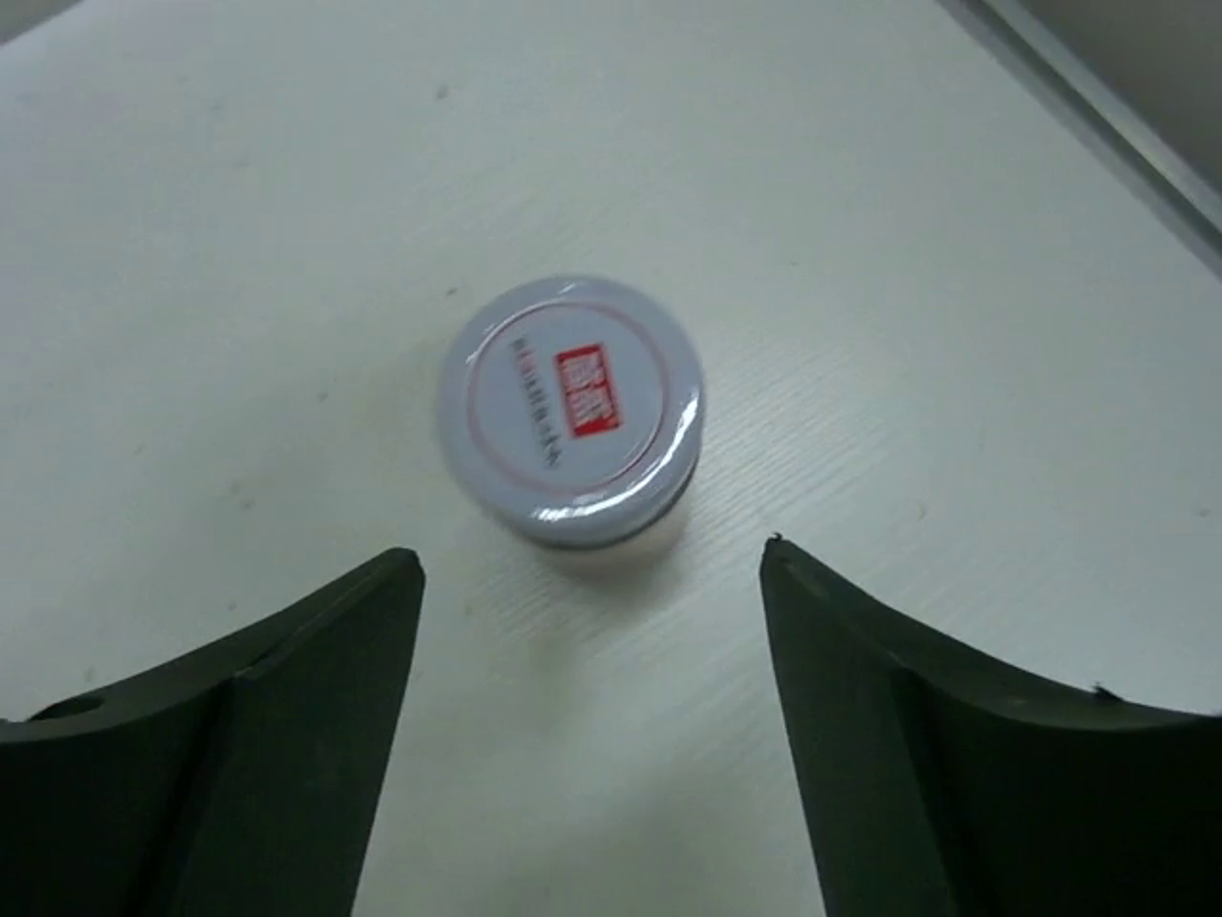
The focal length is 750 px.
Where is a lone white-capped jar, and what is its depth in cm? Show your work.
Position in the image: (569, 411)
Edge pixels: (438, 414), (703, 414)
Size in the image = 703 - 438 = 265 px
Physical size ~ 6.0 cm
Depth = focal length * physical size / size in the image = 750 * 6.0 / 265 = 17.0 cm
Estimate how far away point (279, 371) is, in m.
0.279
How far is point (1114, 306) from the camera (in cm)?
26.7
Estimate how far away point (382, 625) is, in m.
0.126
